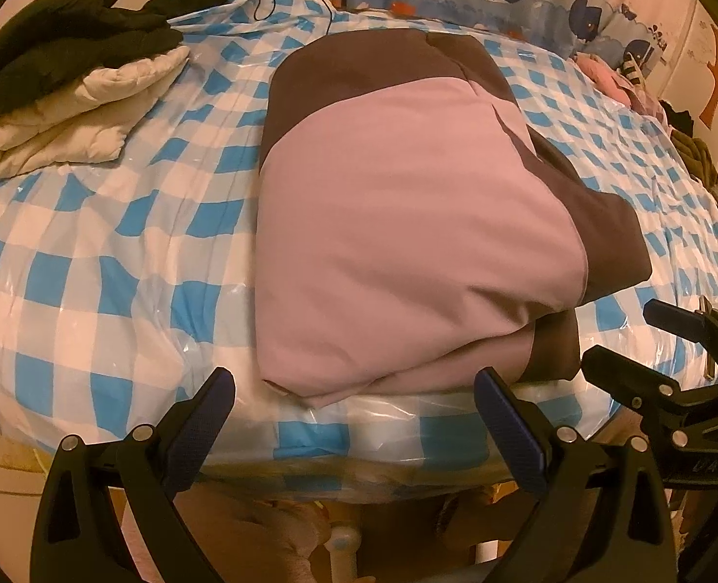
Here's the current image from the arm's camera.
Between point (x=481, y=425) and point (x=309, y=485), which is at greater depth? Answer: point (x=309, y=485)
Quick check: how far is point (x=582, y=358) from point (x=310, y=388) (mm)? Answer: 145
How much distance separates the camera from point (x=325, y=488) (mm)? Answer: 259
Estimate depth: point (x=310, y=388). In mm, please. Answer: 161
How far back from the lens is point (x=582, y=358) (mm)? Answer: 113
